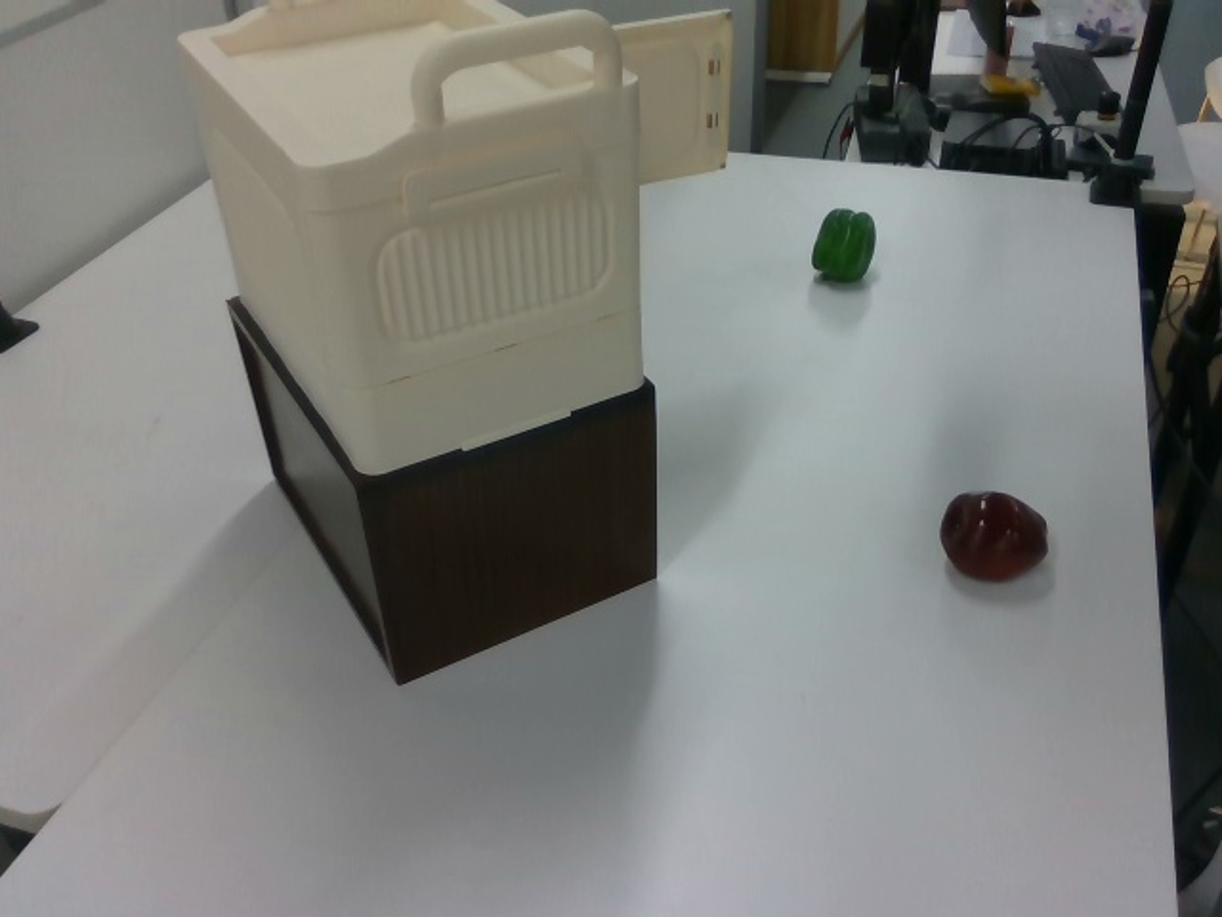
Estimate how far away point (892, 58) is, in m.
1.04
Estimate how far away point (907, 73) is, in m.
1.15
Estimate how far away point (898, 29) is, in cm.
106.1
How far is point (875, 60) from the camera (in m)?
1.04
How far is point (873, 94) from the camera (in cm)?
107.5
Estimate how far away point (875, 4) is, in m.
1.02
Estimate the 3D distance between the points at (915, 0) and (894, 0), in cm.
4.8
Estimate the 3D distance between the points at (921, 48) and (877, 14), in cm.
12.7
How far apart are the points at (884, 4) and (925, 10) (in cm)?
8.6
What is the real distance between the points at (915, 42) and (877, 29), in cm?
12.2
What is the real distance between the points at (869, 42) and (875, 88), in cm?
4.8
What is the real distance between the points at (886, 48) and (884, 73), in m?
0.03
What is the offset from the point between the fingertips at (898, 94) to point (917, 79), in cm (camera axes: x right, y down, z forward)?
2.5, -2.3, 2.7
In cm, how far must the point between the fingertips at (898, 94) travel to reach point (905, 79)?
4.4
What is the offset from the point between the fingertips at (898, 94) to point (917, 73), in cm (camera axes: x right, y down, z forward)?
2.5, -2.8, 2.4
